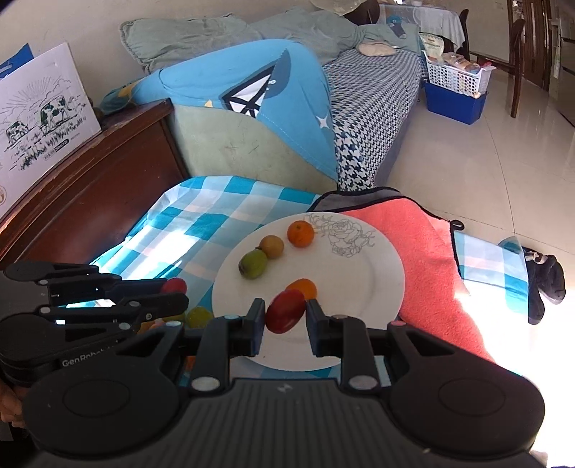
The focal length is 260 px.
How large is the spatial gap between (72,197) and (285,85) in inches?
14.22

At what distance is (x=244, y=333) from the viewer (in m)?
0.10

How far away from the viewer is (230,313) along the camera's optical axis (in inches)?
10.45

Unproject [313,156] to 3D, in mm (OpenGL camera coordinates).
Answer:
(44, 124, -377)

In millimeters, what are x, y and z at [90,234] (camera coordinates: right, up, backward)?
(-326, 12, -366)

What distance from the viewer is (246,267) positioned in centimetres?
29.0

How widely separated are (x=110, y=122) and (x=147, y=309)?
0.49 metres

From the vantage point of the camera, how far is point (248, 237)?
340 millimetres

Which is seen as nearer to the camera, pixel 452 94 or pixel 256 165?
pixel 256 165

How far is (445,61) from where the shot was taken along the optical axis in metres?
1.06

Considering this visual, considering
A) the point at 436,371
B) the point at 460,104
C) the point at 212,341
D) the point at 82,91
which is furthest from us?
the point at 460,104

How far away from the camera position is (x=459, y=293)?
20.1 centimetres

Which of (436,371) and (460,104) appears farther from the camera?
(460,104)

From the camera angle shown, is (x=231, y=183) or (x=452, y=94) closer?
(x=231, y=183)

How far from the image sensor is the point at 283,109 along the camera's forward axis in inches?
13.31

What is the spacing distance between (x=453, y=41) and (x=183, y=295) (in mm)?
2413

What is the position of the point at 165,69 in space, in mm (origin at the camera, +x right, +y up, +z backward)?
(-224, 328, -397)

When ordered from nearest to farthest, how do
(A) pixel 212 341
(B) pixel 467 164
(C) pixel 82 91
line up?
(A) pixel 212 341, (C) pixel 82 91, (B) pixel 467 164

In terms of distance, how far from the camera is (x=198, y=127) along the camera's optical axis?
17.31 inches

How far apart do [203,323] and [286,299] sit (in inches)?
5.56

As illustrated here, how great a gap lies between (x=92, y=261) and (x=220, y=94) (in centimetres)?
35.2

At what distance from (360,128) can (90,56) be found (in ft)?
2.54

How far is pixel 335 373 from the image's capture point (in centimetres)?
21.3
